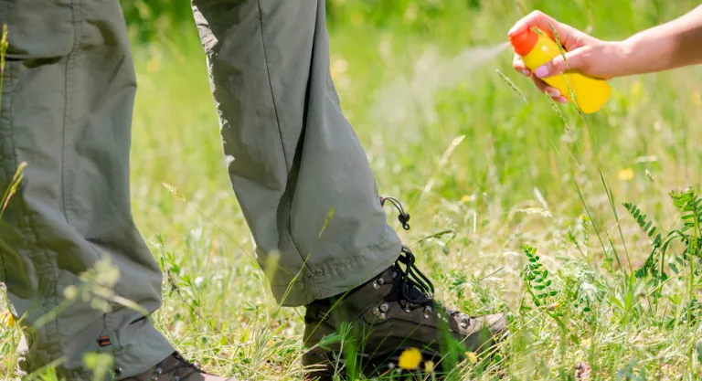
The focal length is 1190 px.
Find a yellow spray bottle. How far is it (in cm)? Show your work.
Position in the image: (574, 79)
Endpoints: (515, 35), (603, 104)
Size in the image = √((603 - 515)² + (104 - 35)²) = 112 px
Actual size ≈ 14.5 cm
Depth = focal length × actual size / size in the image = 1190 × 14.5 / 112 = 154.1 cm
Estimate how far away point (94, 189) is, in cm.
127.6
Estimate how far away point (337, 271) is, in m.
1.39
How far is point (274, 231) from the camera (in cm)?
139.6
